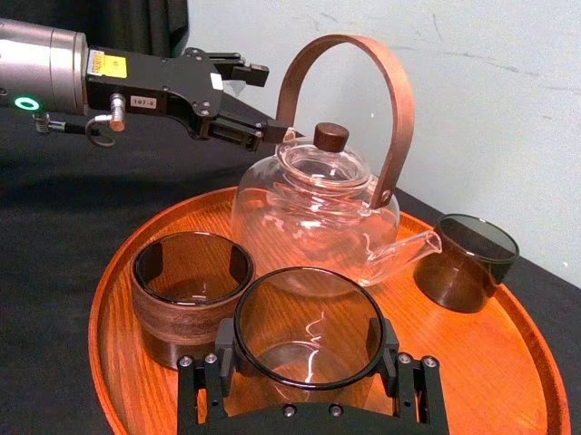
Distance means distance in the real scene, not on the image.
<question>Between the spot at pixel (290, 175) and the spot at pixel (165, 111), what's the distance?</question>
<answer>11.3cm</answer>
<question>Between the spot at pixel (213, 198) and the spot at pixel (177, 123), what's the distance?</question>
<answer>27.4cm</answer>
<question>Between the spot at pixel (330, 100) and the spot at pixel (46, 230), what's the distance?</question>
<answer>44.1cm</answer>
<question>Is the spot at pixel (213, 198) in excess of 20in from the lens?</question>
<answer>no</answer>
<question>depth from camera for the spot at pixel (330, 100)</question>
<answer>58.4cm</answer>
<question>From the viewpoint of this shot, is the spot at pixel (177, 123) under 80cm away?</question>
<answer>yes</answer>
